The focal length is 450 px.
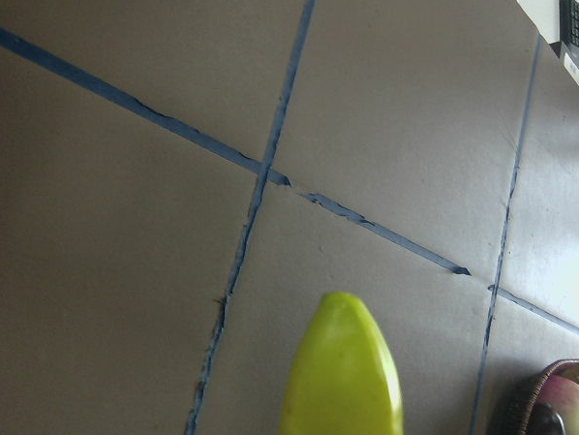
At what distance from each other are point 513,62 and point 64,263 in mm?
625

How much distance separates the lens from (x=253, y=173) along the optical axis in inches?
14.41

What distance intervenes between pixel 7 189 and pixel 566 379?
0.700 meters

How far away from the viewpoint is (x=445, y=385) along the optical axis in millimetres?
528

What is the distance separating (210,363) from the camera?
342 mm

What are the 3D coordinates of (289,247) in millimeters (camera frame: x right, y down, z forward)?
(0, 26, 389)

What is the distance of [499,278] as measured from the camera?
605 millimetres

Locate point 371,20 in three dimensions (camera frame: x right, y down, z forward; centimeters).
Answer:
(8.2, -19.7, 45.3)

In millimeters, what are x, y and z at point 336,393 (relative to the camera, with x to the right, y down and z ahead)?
(16, 59, 151)

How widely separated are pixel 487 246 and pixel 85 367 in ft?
1.620

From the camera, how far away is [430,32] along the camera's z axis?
512mm

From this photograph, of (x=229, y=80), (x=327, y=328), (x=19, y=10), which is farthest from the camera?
(x=229, y=80)

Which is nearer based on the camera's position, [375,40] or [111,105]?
[111,105]

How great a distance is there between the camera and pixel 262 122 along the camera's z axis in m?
0.372

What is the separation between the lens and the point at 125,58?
1.000 ft

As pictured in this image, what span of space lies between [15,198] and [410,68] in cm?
39.7

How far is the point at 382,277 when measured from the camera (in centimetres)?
46.2

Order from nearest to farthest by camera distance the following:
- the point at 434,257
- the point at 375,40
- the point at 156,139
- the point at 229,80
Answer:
1. the point at 156,139
2. the point at 229,80
3. the point at 375,40
4. the point at 434,257

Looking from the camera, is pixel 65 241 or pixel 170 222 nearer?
pixel 65 241

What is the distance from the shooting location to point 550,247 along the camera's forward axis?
70.1 centimetres

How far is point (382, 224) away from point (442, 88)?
190 mm

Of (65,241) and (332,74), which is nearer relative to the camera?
(65,241)

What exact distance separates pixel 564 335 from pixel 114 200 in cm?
74.8
